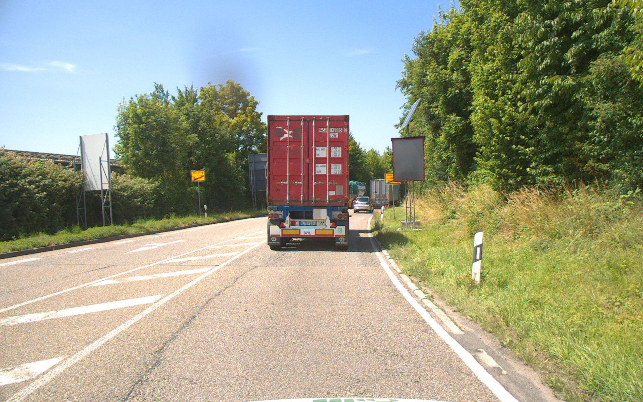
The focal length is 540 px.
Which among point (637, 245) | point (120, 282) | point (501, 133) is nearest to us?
point (637, 245)

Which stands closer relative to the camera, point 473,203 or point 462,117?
point 473,203

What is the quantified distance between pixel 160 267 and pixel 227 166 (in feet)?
123

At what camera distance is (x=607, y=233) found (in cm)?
921

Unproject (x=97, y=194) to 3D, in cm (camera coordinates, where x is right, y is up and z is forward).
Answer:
(-1072, 16, 2525)

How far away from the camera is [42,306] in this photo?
753cm

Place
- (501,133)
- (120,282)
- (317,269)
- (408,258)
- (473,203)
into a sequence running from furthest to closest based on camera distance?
1. (473,203)
2. (501,133)
3. (408,258)
4. (317,269)
5. (120,282)

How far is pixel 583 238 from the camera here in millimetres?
10102

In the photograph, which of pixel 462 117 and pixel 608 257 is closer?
pixel 608 257

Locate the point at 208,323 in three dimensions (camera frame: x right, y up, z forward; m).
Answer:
(-1.46, -1.47, 6.65)

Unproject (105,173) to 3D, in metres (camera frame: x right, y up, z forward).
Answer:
(-9.61, 1.00, 23.49)

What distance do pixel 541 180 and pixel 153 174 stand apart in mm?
25790

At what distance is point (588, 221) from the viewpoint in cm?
1012

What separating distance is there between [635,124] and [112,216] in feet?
66.0

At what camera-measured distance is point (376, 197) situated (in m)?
72.4

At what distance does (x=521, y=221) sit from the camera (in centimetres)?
1265

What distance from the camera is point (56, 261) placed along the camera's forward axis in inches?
517

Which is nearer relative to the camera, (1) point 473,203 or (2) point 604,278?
(2) point 604,278

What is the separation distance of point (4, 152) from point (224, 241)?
8630 millimetres

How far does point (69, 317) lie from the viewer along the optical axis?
6846 millimetres

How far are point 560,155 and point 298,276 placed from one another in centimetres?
811

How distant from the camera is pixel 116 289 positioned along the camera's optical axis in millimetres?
8999

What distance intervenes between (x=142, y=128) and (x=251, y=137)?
922 inches
